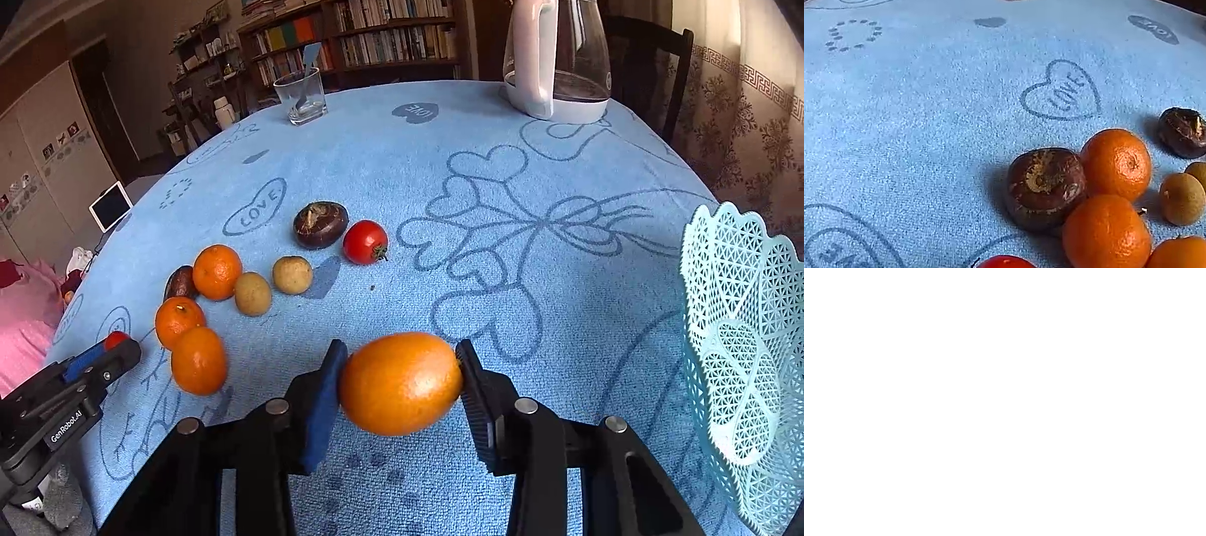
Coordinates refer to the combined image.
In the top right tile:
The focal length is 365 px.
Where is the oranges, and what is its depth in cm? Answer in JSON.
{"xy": [1108, 239], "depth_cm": 13.6}
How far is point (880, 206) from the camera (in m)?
0.170
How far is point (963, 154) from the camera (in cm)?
20.2
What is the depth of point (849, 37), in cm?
27.9
